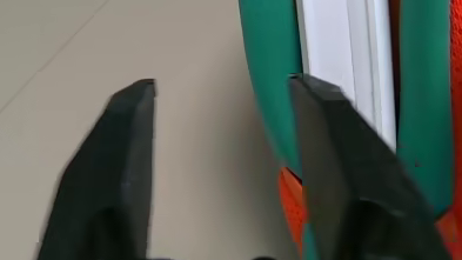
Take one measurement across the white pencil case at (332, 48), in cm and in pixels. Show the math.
Actual span: about 3.0 cm
Endpoints: (301, 51), (390, 43)
Apparent span = sqrt((390 - 301)^2 + (51 - 43)^2) = 89 px
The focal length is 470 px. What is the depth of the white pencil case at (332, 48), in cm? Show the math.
Depth = focal length * actual span / apparent span = 470 * 3.0 / 89 = 15.8 cm
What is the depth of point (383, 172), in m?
0.085
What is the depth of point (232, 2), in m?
0.497
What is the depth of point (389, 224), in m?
0.075
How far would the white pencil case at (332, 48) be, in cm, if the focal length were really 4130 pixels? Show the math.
Depth = focal length * actual span / apparent span = 4130 * 3.0 / 89 = 139.2 cm
